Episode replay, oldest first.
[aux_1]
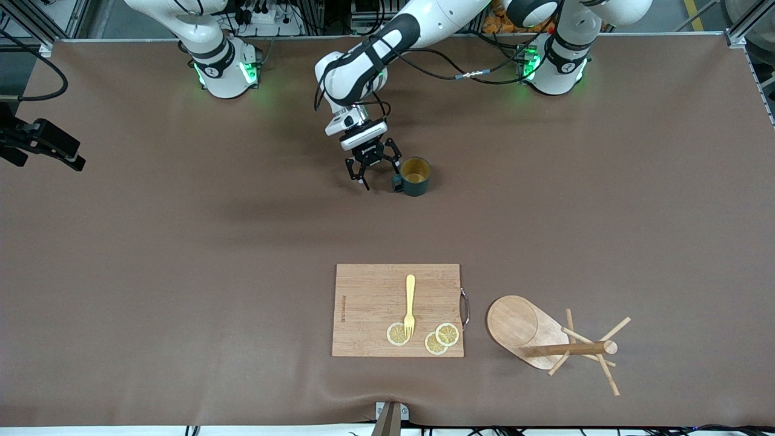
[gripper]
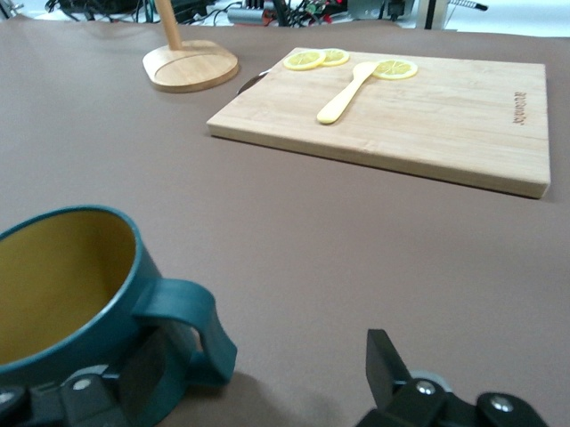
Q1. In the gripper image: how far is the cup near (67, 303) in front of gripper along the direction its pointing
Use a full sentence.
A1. Ignoring sideways offset, the cup near (67, 303) is ahead of the fingertips along the tool axis by 21 mm.

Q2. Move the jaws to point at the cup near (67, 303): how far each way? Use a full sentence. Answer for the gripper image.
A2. In the plane perpendicular to the gripper's axis, the tool must move to align with the cup near (67, 303) by 109 mm left and 14 mm up.

